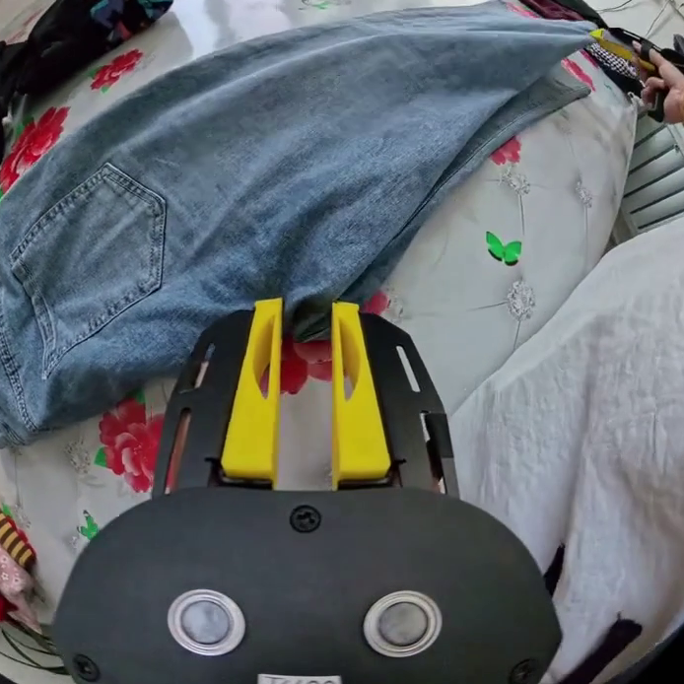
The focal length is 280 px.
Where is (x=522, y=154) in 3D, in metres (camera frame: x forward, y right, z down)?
(0.223, 0.205, -0.193)

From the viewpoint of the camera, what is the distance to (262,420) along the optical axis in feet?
0.242

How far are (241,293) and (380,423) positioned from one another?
0.437ft

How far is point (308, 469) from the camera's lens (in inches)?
7.62

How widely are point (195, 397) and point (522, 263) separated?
0.263m

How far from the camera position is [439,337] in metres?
0.203

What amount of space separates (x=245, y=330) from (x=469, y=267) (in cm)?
18.6

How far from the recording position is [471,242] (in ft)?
0.688

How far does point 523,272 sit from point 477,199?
76mm

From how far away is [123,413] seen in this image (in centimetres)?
17.6

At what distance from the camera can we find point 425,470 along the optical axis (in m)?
0.068

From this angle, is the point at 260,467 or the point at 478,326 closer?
the point at 260,467

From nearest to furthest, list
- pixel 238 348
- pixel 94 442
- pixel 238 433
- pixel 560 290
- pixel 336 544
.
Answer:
1. pixel 336 544
2. pixel 238 433
3. pixel 238 348
4. pixel 94 442
5. pixel 560 290

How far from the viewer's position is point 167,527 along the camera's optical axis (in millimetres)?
44

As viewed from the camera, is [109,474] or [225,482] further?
[109,474]

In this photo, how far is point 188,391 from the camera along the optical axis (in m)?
0.077

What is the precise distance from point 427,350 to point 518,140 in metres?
0.265

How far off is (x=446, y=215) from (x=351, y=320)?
16.0cm

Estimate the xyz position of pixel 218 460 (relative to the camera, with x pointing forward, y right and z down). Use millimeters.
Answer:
(64, -31, 31)

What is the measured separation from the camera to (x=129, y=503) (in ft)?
0.571

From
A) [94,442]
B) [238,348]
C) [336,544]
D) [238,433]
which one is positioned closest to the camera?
[336,544]

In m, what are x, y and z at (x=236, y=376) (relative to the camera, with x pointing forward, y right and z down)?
(0.083, -0.033, 0.012)

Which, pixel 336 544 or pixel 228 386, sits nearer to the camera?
pixel 336 544
